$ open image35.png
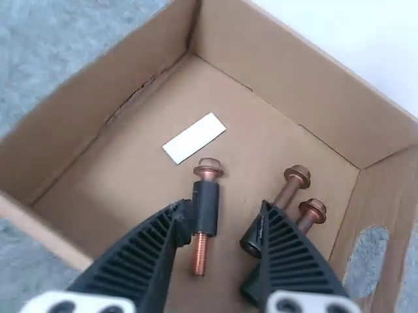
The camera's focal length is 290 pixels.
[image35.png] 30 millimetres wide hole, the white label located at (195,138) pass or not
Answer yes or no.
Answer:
Yes
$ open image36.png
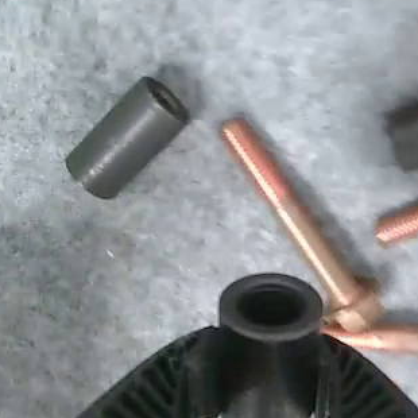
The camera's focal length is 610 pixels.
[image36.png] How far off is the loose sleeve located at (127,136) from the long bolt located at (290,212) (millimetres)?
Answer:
~51 millimetres
